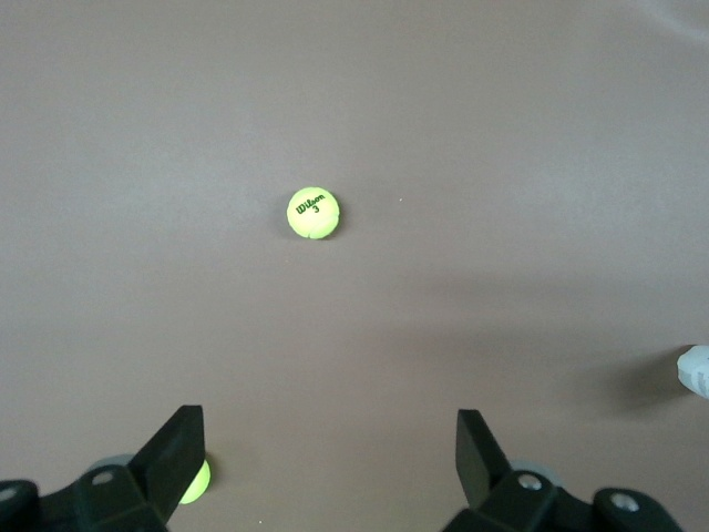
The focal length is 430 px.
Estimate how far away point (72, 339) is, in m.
0.619
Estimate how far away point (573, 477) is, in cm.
65.1
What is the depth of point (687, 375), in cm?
60.5
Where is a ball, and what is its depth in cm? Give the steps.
Position in the image: (314, 210)
Opposite edges: (287, 213), (339, 213)
Apparent span = 339 − 287 = 52 px
Physical span ≈ 6.7 cm
Distance from the camera = focal length × physical span / apparent span = 430 × 6.7 / 52 = 55.4 cm
